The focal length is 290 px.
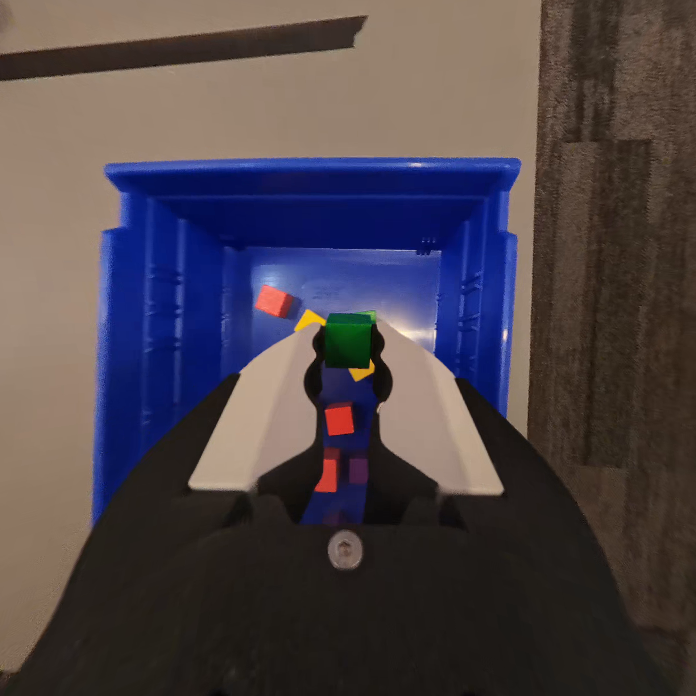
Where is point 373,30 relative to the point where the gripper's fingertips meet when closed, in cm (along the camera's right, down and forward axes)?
(2.0, -24.8, 9.3)

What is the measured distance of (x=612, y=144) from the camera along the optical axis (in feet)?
2.883

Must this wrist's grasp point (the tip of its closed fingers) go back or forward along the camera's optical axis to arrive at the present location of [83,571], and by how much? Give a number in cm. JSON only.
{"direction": "back", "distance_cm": 9.4}

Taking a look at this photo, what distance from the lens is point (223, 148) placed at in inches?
9.98

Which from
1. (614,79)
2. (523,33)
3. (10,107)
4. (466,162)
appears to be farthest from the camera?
(614,79)

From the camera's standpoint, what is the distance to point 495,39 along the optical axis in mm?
227

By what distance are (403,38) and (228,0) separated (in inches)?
6.06

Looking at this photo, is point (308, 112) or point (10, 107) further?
point (10, 107)

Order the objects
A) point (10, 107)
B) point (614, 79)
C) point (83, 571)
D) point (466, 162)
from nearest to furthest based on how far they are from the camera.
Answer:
point (83, 571) < point (466, 162) < point (10, 107) < point (614, 79)

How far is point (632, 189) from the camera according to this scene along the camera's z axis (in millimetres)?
878

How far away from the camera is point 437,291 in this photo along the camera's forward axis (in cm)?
23.6

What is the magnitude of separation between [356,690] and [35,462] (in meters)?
0.397

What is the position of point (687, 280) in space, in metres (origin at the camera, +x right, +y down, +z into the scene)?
(1.014, -0.202, 0.873)

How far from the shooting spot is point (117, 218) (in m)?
0.266

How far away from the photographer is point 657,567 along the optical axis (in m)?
0.914

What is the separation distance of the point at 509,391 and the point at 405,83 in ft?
0.858

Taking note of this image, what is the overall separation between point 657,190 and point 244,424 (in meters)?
1.331

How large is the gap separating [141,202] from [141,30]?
0.218m

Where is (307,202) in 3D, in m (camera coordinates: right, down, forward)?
(-0.025, -0.088, 0.176)

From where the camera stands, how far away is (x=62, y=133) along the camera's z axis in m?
0.269

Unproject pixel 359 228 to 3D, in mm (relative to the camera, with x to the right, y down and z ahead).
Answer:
(8, -84, 205)

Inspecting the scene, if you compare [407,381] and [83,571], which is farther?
[407,381]

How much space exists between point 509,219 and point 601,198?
985 millimetres

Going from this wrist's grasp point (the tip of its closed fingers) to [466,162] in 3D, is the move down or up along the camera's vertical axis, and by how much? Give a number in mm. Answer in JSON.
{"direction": "up", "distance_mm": 77}

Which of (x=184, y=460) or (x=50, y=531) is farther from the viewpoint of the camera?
(x=50, y=531)

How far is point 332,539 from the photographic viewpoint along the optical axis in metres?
0.051

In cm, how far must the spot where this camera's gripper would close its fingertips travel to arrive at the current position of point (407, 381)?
5.8
